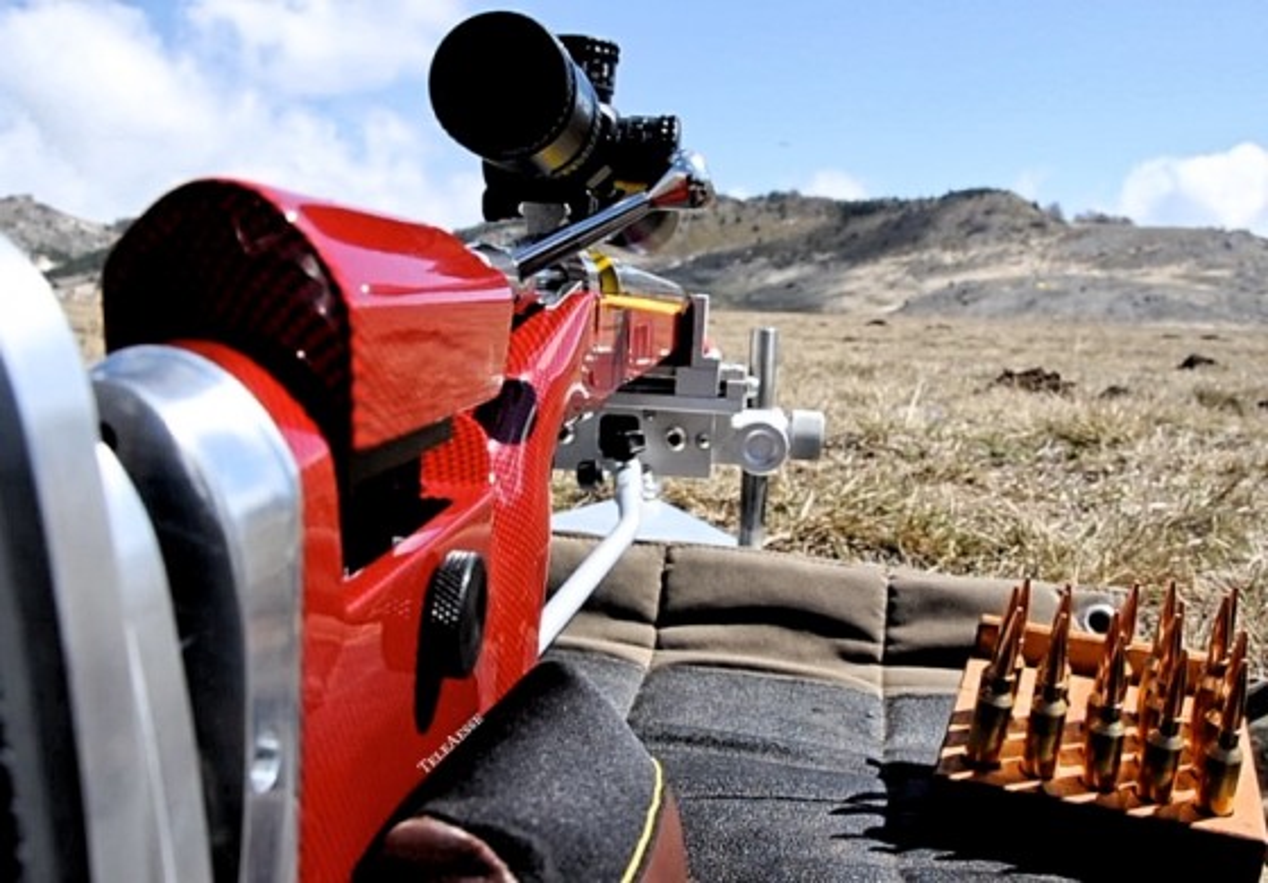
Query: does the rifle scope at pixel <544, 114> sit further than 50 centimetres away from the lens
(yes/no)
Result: Yes
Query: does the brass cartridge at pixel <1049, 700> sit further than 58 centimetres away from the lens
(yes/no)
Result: Yes
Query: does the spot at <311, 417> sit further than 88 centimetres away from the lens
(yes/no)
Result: No
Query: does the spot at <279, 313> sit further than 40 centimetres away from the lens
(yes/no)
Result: Yes
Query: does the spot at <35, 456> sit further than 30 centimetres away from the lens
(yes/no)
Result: Yes
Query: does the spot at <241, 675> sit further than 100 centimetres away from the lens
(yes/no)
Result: No
